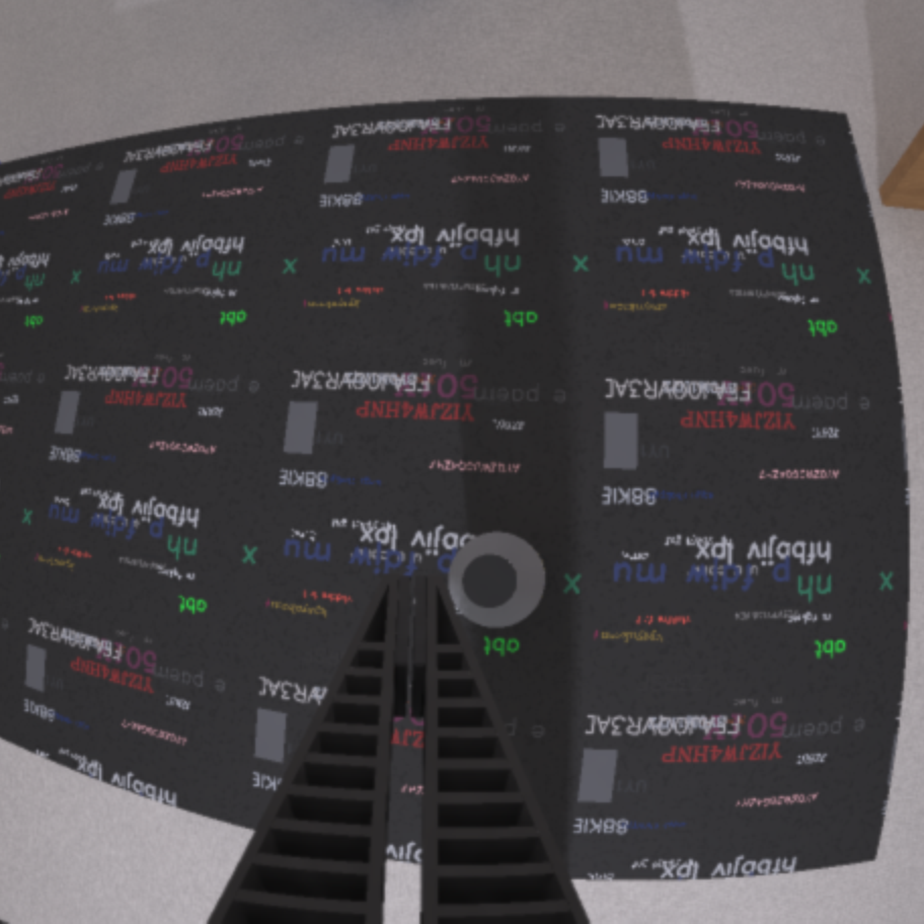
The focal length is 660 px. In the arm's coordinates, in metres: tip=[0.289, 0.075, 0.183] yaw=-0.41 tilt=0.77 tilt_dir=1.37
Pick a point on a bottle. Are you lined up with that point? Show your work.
Bottle: pixel (497, 580)
Where the gripper would land if lowered straight down: (499, 582)
Gap right in the picture ≈ 0.000 m
Gap up in the picture ≈ 0.001 m
Picture right, in the arm's axes = (cos(yaw), sin(yaw)) = (cos(-0.41), sin(-0.41)) = (0.917, -0.399)
Picture up, in the arm's axes = (-sin(yaw), cos(yaw)) = (0.399, 0.917)
Move = gap right · picture right + gap up · picture up = 0.000 · (0.917, -0.399) + 0.001 · (0.399, 0.917) = (0.000, 0.001) m
Target = tip + move = (0.289, 0.075) + (0.000, 0.001) = (0.289, 0.076) m
Distance to move = √(0.000² + 0.001²) = 0.001 m
Lined up (within 0.02 m)? 0.001 < 0.02, so yes
